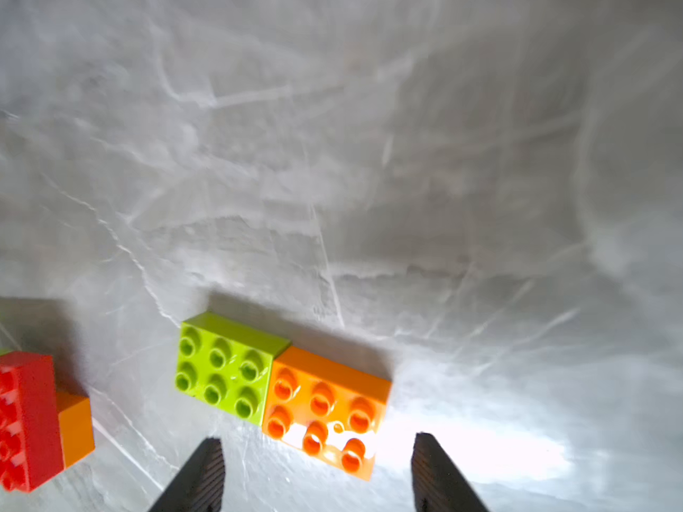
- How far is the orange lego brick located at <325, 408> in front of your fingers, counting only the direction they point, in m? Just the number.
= 0.039
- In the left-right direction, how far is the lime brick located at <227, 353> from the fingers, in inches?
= 1.4 to the left
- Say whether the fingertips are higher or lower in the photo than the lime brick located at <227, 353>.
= Lower.
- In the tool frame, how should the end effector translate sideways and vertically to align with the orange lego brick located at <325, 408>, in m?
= 0.007 to the right, then 0.026 down
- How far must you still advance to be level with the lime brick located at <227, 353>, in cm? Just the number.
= 5.8
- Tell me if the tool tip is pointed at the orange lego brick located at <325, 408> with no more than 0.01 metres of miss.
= No.
